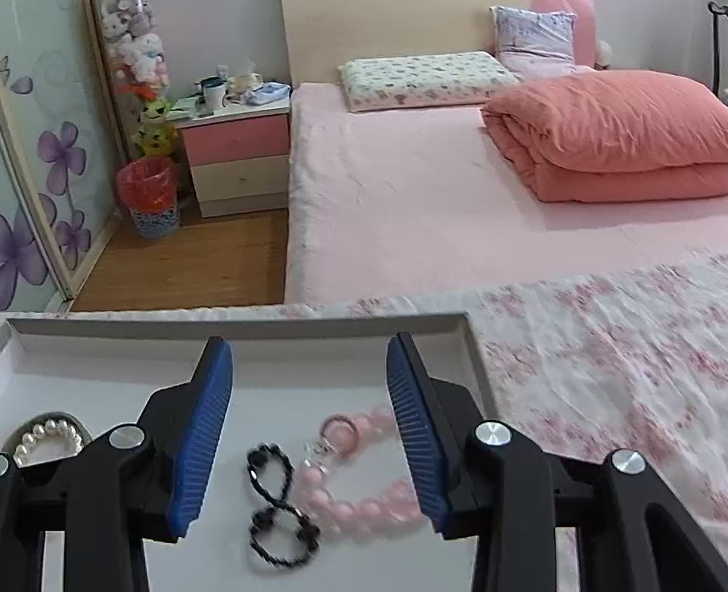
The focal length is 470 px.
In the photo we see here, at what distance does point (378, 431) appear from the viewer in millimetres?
244

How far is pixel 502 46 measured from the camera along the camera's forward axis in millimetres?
1782

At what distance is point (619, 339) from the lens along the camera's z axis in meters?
0.29

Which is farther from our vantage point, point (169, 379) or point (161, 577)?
point (169, 379)

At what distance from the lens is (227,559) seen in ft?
0.63

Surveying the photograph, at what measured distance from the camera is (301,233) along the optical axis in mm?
1016

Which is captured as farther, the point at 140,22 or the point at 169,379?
the point at 140,22

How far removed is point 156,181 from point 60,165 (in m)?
0.40

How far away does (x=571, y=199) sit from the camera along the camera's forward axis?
3.433 feet

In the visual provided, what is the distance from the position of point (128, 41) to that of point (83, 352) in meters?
1.84

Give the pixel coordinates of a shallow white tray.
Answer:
(236, 331)

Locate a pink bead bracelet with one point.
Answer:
(364, 501)

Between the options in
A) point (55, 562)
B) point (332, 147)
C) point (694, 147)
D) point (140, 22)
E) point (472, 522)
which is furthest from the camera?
point (140, 22)

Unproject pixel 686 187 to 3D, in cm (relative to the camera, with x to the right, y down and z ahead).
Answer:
(84.9, -24.2, 97.9)

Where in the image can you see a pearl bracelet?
(51, 437)

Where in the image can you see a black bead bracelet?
[277,518]

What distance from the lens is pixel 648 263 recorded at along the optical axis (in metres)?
0.85

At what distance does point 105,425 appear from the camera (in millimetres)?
249

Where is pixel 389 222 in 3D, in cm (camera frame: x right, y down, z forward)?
(5.7, -16.0, 102.1)

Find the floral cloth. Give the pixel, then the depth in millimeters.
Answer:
(652, 404), 245 millimeters

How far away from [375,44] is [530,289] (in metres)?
1.83

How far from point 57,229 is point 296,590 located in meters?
1.71
